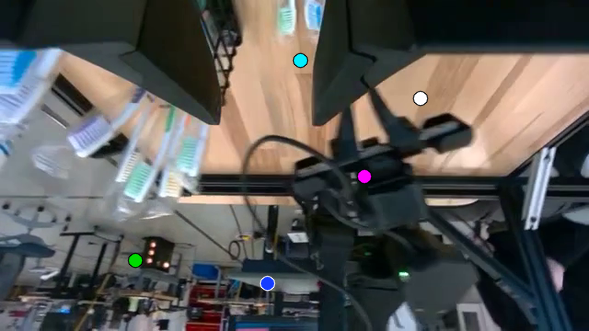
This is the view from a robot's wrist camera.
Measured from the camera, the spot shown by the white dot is 409 mm away.
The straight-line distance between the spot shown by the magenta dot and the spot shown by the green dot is 5594 mm.
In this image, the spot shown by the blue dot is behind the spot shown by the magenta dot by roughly 880 mm.
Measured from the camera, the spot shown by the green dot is 4928 mm away.
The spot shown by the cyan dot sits 361 mm from the camera.
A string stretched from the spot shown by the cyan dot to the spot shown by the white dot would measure 176 mm.
